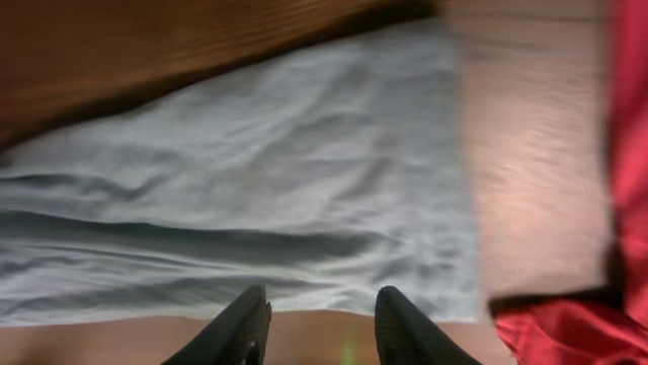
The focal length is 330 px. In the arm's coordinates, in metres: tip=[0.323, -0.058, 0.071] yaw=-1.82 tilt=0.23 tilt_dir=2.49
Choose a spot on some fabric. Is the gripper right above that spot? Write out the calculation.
Fabric: at (275, 180)
Going straight down, the gripper lands at: (337, 155)
Offset right in the image ≈ -0.031 m
Offset up in the image ≈ -0.014 m
Image right, in the arm's axes = (cos(yaw), sin(yaw)) = (cos(-1.82), sin(-1.82)) = (-0.247, -0.969)
Image up, in the arm's axes = (-sin(yaw), cos(yaw)) = (0.969, -0.247)
Move = offset right × image right + offset up × image up = -0.031 × (-0.247, -0.969) + (-0.014) × (0.969, -0.247) = (-0.006, 0.033) m
New position = tip + move = (0.323, -0.058) + (-0.006, 0.033) = (0.317, -0.025) m
Distance to move = √((-0.006)² + 0.033²) = 0.034 m
Lined up (within 0.02 m)? 0.034 ≥ 0.02, so no
